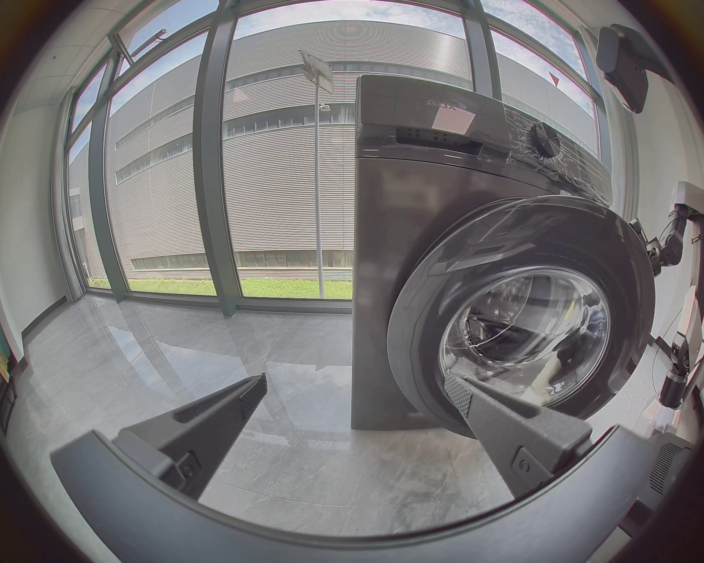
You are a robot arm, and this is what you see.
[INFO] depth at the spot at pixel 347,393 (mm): 661
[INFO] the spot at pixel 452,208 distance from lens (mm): 236
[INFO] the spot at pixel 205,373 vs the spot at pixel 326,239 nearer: spot at pixel 205,373
